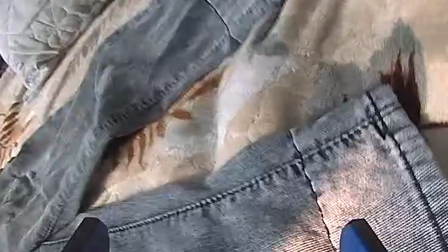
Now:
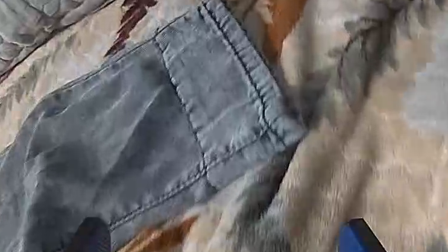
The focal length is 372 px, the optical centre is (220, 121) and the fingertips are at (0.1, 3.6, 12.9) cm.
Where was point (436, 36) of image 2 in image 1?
out of view
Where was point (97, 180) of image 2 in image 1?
[153, 63]
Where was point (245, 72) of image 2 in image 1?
out of view
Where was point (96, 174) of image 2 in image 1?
[151, 60]
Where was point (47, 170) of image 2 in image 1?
[114, 68]
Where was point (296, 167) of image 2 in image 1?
[288, 5]
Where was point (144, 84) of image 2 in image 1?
[181, 0]
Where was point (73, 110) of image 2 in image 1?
[130, 35]
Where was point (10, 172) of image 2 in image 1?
[83, 98]
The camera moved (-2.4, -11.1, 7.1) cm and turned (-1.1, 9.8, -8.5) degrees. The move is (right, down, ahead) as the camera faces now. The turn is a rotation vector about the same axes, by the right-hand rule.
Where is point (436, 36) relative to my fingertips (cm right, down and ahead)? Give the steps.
In image 1: out of view, so can't triangulate
Depth ~ 20.3 cm
Right of the camera ~ 13.7 cm
Down from the camera ~ -5.4 cm
From the fingertips = (right, down, depth) - fingertips = (13.7, -5.4, 20.3) - (0.1, 3.6, 12.9) = (13.6, -9.0, 7.4) cm
Between the fingers? no
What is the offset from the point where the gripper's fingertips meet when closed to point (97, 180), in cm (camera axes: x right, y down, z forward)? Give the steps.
In image 1: (153, 63)
Lens distortion: small
Without the rotation = (153, 63) rotated by (1.1, -9.8, 8.5) degrees = (95, 38)
Parallax in y = 38 - 180 = -142 px
Pixels from centre = 38 - 121 = -83 px
Depth = (focal length * move down - pixels from centre * move ahead) / parallax = (372 * (-11.1) - (-83) * 7.1) / (-142) = (-4129.2 - (-589.3)) / (-142) = -3539.9 / (-142) = 24.9 cm
Right of the camera ~ -8.6 cm
Down from the camera ~ 4.1 cm
From the fingertips = (right, down, depth) - fingertips = (-8.6, 4.1, 24.9) - (0.1, 3.6, 12.9) = (-8.7, 0.5, 12.0) cm
Between the fingers? no
